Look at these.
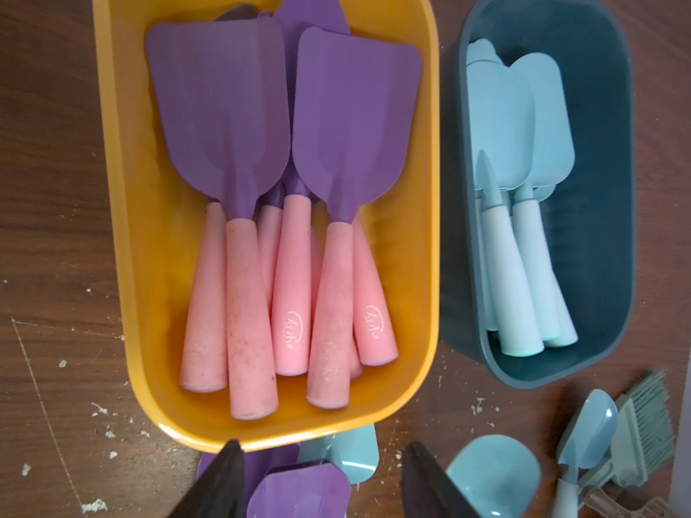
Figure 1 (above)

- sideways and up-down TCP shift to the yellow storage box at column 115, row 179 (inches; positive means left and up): (3.4, 2.6)
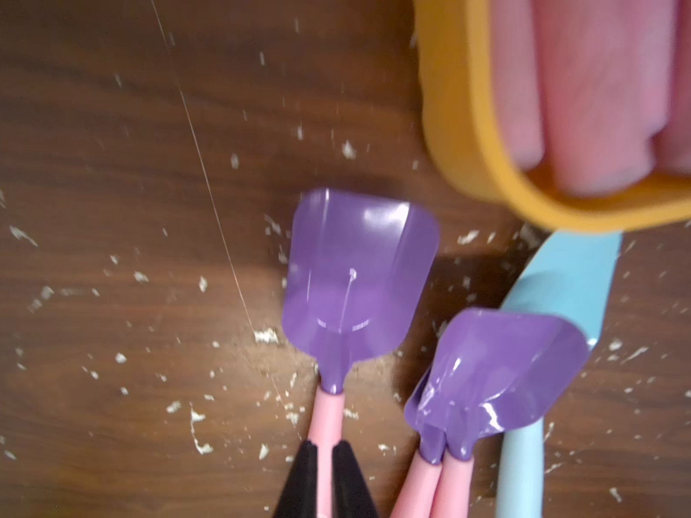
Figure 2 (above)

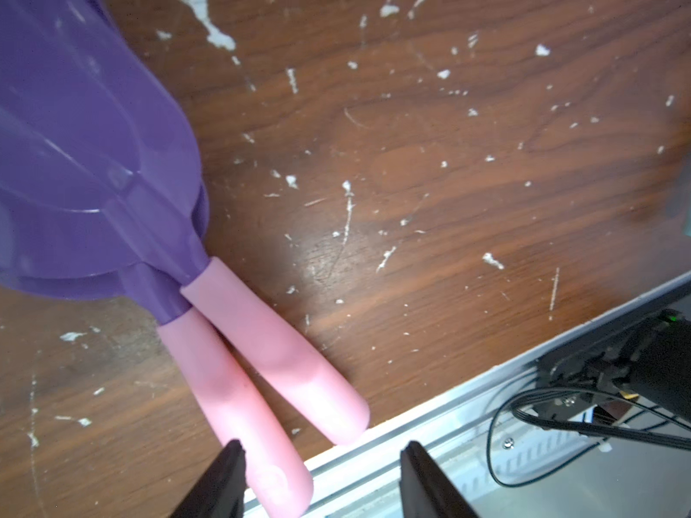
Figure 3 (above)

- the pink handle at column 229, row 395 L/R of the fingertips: left
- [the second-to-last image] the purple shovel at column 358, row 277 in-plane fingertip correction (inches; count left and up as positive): (-0.8, 0.5)
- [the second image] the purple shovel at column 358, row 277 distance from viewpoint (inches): 6.3
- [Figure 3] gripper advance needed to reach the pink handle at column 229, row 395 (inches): 0.8
